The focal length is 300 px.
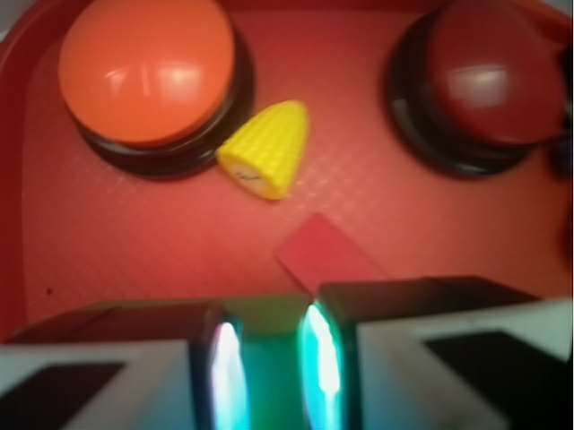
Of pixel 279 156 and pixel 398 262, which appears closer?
pixel 279 156

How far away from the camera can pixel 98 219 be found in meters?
0.14

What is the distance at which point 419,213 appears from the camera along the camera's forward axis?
0.14 metres

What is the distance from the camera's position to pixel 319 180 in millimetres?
142

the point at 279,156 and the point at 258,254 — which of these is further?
the point at 258,254

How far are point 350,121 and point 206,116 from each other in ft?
0.23

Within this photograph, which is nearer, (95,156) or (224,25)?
(224,25)

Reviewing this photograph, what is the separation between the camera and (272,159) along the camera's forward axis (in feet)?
0.38

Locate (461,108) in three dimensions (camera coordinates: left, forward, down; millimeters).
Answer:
(-77, 116, -45)

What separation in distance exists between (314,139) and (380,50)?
58 mm

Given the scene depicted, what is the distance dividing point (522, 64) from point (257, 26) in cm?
12.2

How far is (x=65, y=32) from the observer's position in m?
0.14

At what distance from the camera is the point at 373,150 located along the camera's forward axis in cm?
14.3

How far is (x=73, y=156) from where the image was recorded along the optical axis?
13.9cm

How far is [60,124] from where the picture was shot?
139 millimetres

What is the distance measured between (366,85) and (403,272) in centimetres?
9.4

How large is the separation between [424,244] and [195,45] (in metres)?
0.13

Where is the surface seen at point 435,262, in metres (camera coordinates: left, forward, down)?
(-0.081, 0.143, 0.021)

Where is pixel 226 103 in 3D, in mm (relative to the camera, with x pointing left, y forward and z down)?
(19, 119, -47)

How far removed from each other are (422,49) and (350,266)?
100 mm

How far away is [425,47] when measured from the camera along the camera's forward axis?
0.12m
